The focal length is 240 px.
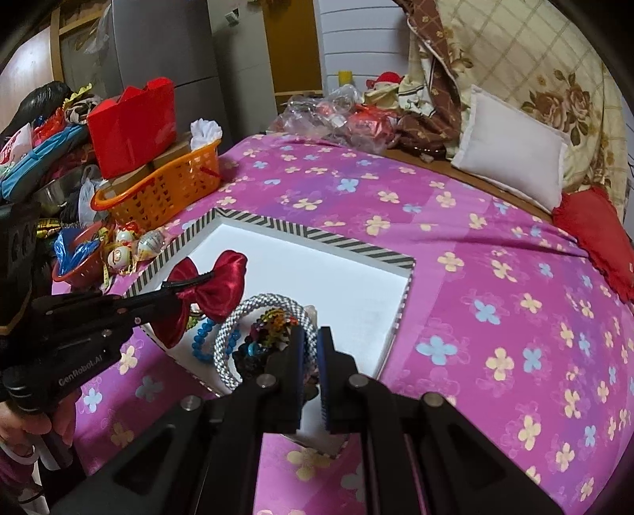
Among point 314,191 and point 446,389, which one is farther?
point 314,191

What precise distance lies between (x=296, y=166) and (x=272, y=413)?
57.6 centimetres

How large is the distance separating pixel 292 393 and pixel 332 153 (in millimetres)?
662

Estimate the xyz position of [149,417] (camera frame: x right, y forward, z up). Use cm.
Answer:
(-17.0, 18.7, -16.0)

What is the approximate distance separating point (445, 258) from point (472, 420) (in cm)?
22.4

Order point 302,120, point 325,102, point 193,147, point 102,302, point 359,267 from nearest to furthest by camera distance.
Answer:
point 102,302 < point 359,267 < point 193,147 < point 302,120 < point 325,102

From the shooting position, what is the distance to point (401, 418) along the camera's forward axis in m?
0.063

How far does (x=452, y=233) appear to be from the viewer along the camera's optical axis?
316 mm

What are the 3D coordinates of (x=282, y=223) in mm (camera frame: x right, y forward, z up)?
(-33, 332, 67)

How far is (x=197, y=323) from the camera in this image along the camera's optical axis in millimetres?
270

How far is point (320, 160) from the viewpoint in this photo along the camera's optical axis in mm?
581

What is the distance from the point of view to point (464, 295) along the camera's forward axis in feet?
0.853

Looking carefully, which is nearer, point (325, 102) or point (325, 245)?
point (325, 245)

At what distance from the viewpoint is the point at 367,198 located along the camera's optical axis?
0.429 m

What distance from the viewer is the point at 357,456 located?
0.160 metres

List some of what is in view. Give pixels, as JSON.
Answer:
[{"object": "silver rope bangle", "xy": [265, 303]}]

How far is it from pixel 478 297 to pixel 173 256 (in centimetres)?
44.0

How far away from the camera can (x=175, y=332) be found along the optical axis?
17.1cm
